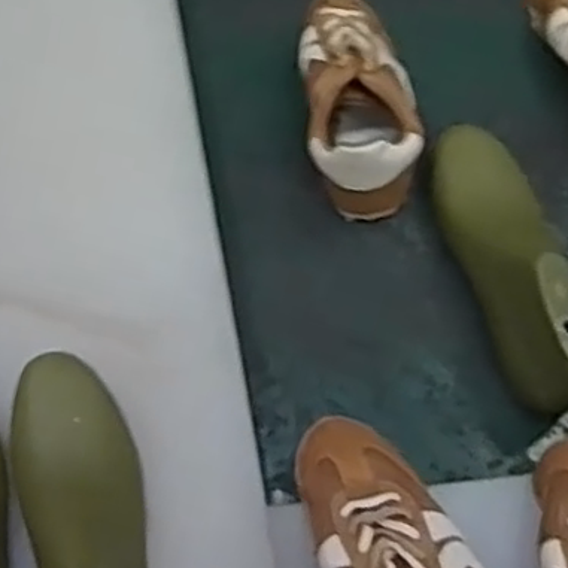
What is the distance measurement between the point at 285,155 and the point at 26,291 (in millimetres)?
295

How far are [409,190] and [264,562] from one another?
33.9 cm

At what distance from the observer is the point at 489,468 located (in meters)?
0.692

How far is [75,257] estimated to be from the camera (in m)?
0.706

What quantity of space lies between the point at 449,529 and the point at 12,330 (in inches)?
13.39

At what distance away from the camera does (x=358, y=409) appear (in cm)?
70.6

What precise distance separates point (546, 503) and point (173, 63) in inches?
18.17

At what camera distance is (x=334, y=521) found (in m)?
0.580

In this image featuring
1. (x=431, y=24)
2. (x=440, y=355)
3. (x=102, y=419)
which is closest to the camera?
(x=102, y=419)

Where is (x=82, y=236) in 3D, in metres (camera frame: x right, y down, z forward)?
(-0.161, -0.038, 0.714)

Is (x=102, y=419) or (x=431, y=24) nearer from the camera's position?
(x=102, y=419)

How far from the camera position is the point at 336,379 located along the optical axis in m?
0.713

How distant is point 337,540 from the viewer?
0.573 meters

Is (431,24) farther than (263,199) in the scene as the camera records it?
Yes

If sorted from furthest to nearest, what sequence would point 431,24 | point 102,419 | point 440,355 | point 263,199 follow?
point 431,24 > point 263,199 > point 440,355 > point 102,419

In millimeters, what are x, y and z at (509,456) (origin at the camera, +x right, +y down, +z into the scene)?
(161, 127, 697)

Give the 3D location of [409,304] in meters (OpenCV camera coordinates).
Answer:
(0.096, 0.017, 0.740)

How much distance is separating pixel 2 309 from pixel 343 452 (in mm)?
278

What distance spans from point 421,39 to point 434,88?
0.172 feet

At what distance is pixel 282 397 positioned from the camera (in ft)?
2.307

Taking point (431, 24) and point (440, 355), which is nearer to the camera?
point (440, 355)

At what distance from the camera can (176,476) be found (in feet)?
2.094

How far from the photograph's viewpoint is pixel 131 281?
704 mm
